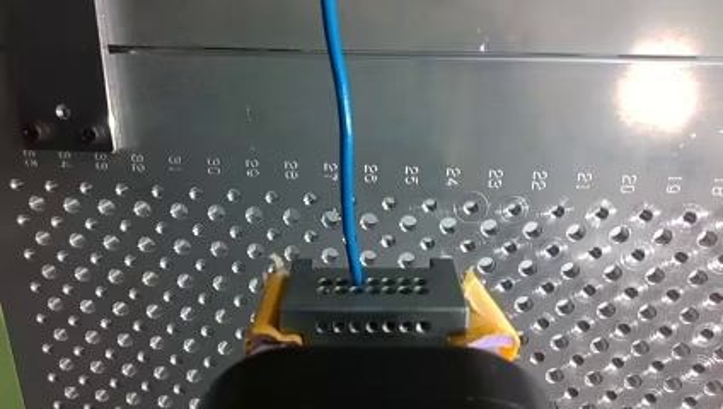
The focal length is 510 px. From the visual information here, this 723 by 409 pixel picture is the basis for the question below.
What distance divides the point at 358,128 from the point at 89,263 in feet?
0.557

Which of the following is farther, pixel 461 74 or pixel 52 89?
pixel 52 89

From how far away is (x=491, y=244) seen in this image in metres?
0.256

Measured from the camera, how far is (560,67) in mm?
228

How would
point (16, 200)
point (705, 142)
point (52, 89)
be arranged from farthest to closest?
1. point (16, 200)
2. point (52, 89)
3. point (705, 142)

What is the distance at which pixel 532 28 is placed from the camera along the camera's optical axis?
0.224 m

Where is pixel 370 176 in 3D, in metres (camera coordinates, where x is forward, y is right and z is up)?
(0.253, 0.004, 0.021)

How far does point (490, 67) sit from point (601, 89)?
5.0 cm

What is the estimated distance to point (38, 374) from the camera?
31.5 centimetres

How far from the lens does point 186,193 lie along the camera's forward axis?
267mm

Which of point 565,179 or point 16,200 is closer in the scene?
point 565,179

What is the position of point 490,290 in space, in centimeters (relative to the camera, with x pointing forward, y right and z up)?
(26.4, 6.5, -3.7)

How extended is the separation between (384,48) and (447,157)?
5.8 centimetres

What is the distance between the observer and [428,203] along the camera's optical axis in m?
0.255

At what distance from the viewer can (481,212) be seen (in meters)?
0.252

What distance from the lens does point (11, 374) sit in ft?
1.042

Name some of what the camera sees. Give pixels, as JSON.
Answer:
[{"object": "dark block", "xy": [375, 295]}]

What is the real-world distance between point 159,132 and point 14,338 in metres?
0.165
